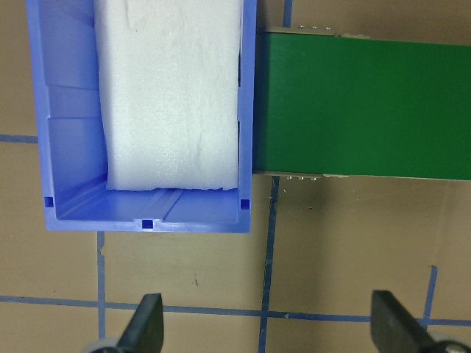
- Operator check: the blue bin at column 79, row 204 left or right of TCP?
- left
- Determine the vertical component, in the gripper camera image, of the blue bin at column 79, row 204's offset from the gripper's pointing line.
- up: 0.2 inches
